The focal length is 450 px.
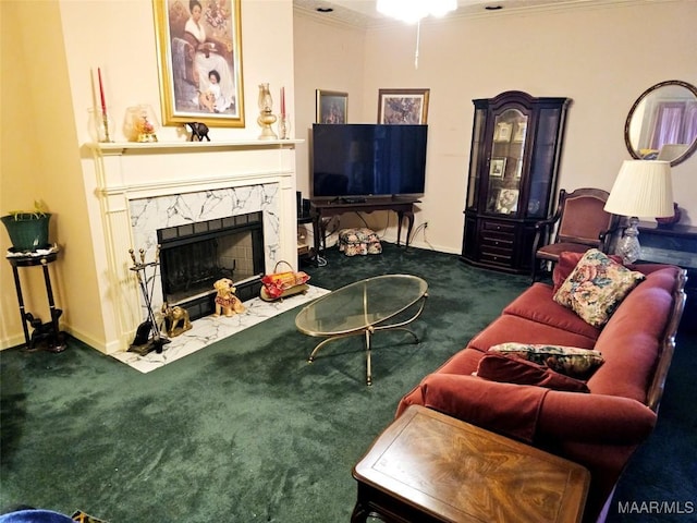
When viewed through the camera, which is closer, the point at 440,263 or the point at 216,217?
the point at 216,217

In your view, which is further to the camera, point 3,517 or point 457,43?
point 457,43

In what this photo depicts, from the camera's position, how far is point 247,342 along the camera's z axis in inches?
133

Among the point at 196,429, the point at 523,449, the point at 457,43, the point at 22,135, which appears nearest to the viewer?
the point at 523,449

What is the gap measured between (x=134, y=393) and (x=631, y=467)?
8.86 feet

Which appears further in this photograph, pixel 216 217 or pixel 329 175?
pixel 329 175

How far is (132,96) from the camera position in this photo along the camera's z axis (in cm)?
300

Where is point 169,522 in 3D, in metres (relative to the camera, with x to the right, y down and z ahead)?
(-0.73, 1.06, 1.84)

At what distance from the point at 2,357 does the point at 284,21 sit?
3.41m

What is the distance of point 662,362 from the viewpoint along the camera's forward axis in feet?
5.15

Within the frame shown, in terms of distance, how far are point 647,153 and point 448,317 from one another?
8.47ft

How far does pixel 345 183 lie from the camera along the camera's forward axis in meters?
5.41

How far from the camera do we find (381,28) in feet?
18.9

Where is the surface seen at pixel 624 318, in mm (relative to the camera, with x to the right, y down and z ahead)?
(1325, 274, 2168)

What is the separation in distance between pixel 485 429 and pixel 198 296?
9.40 ft

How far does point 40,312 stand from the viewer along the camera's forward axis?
132 inches

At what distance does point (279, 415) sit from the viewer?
2.53m

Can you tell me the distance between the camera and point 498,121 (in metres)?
4.91

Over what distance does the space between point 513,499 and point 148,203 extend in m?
2.94

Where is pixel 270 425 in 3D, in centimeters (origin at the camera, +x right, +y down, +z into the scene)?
(-42, 89, 245)

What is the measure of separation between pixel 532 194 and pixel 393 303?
101 inches

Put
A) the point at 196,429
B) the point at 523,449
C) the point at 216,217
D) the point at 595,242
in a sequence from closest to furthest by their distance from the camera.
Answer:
the point at 523,449, the point at 196,429, the point at 216,217, the point at 595,242

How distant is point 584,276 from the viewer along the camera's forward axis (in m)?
2.93
